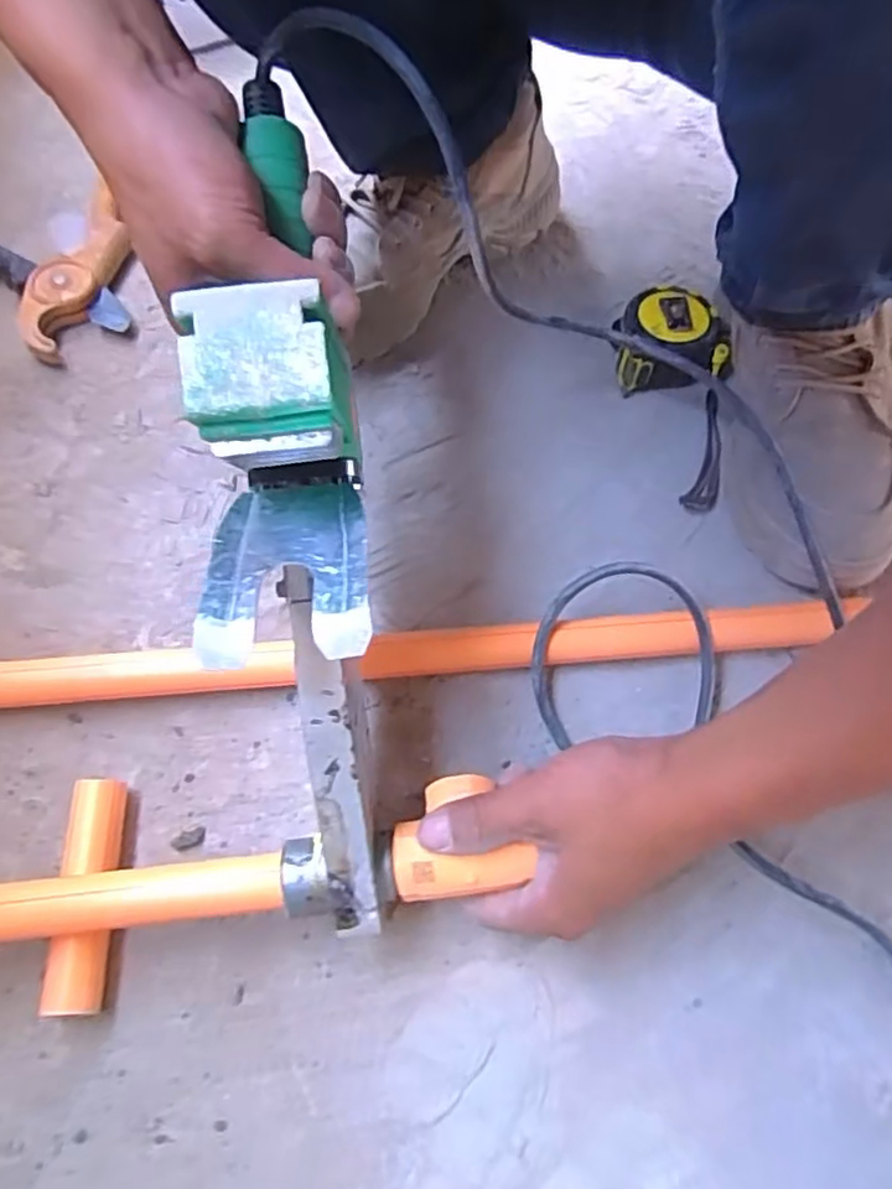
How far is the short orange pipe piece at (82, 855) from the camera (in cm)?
37.2
